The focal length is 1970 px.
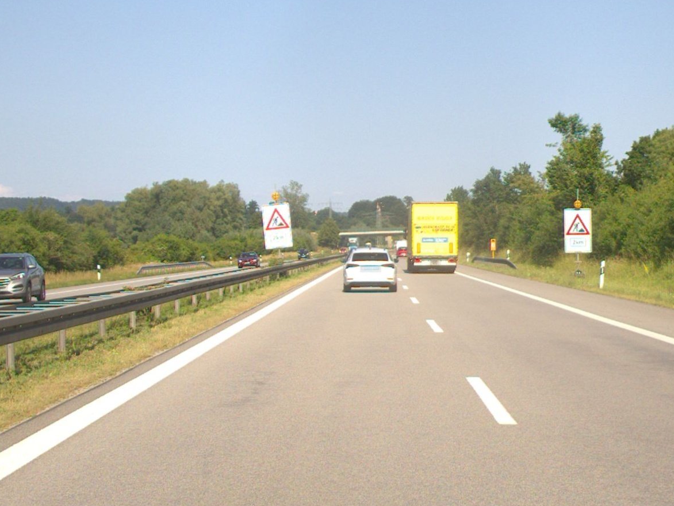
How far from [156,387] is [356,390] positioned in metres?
2.18

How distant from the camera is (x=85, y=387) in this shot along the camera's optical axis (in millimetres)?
20268

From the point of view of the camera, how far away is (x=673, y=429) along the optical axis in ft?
53.2

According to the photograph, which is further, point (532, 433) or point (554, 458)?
point (532, 433)

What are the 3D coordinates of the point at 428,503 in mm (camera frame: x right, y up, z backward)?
(541, -1468, -11603)

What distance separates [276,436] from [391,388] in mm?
5230

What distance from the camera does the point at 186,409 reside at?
707 inches

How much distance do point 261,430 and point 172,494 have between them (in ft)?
13.5

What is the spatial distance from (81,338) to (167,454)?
13.7m

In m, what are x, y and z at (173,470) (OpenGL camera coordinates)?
(-1.09, -1.44, -13.17)

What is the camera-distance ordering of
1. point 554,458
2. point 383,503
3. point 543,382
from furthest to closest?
1. point 543,382
2. point 554,458
3. point 383,503

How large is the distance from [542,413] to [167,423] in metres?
3.41

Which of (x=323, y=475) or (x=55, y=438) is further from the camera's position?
(x=55, y=438)

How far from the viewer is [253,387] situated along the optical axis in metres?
20.6

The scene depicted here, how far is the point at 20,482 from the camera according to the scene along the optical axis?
41.0 feet

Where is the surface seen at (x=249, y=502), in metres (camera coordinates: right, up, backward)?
(-0.52, -1.45, -11.57)

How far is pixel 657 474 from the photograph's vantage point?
511 inches

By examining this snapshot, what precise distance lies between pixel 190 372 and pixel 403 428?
280 inches

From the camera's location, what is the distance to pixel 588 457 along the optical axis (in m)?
14.0

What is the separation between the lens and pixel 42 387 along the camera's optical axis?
20.1 meters

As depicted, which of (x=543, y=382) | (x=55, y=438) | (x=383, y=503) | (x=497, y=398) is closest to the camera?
(x=383, y=503)

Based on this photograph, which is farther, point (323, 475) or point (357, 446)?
point (357, 446)

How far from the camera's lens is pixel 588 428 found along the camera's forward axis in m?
16.2
